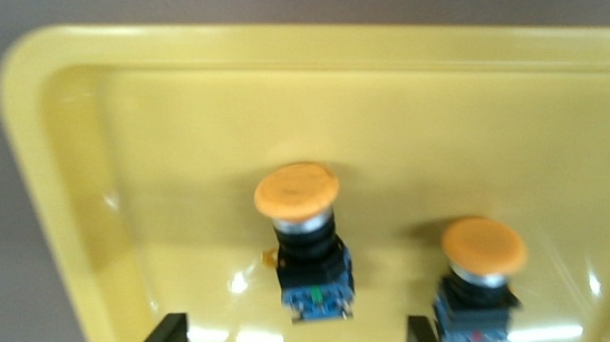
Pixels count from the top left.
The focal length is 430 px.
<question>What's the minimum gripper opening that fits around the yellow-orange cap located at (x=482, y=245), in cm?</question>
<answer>3.9</answer>
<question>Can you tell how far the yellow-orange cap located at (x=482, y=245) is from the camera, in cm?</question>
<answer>21.3</answer>
